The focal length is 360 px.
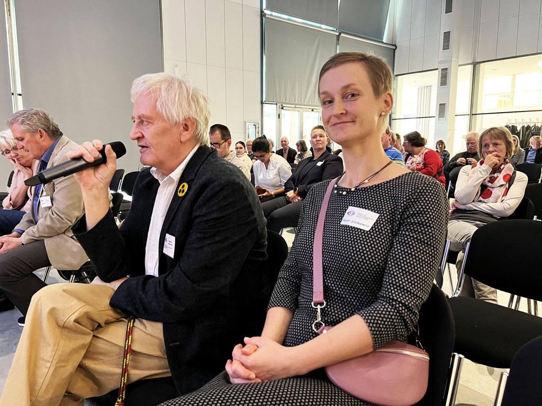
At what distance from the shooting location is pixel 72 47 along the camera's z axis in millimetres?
6938

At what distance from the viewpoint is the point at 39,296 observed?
3.74 ft

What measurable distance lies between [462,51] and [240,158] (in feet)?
32.0

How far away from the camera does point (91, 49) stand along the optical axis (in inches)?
282

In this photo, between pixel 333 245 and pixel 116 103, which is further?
pixel 116 103

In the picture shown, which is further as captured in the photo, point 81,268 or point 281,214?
point 281,214

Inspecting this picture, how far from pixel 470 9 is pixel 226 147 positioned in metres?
10.6

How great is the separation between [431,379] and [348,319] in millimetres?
258

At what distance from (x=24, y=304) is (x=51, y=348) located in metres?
1.58

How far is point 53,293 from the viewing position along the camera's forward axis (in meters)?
1.15

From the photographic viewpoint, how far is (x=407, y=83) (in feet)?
44.4

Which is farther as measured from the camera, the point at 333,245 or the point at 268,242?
the point at 268,242

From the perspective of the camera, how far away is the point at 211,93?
8.92m

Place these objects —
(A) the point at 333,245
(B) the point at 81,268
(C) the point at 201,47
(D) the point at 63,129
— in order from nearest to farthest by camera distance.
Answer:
(A) the point at 333,245 < (B) the point at 81,268 < (D) the point at 63,129 < (C) the point at 201,47

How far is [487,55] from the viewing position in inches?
419

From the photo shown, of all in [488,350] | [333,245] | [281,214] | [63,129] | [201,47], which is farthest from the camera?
[201,47]

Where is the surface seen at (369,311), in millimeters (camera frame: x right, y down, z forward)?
(240, 266, 881)

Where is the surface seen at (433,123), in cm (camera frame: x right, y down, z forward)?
(572, -281, 1269)

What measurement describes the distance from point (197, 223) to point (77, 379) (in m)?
0.64

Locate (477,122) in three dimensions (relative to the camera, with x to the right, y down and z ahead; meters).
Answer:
(6.40, -2.51, 11.18)

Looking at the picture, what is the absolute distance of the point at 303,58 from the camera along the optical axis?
1042cm

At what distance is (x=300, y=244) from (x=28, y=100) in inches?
288

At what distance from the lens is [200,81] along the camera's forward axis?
8719mm
